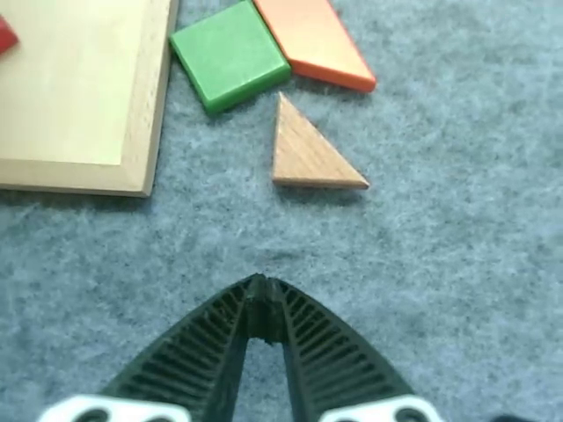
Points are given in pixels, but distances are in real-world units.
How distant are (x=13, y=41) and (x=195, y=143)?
0.284 ft

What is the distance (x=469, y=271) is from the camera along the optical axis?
0.144 m

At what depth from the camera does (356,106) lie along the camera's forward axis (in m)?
0.158

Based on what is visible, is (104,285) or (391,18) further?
(391,18)

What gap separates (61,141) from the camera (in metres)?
0.153

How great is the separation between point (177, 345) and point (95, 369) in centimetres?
6.7

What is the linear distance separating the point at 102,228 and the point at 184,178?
35 mm

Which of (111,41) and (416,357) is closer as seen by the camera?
(416,357)

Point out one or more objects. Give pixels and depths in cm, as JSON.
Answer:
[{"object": "green square", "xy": [230, 54], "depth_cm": 15.3}, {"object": "wooden triangle", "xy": [303, 154], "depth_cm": 14.4}]

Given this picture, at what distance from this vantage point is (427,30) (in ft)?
0.541

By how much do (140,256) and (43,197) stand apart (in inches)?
1.76

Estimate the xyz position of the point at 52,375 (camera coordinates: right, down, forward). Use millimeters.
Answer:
(-83, 57, 138)

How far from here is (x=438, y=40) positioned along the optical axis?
164 mm

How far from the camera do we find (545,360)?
13.8cm

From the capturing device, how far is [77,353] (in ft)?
0.458

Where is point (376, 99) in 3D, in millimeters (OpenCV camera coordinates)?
(35, -45, 159)

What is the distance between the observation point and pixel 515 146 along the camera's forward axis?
15.4 cm
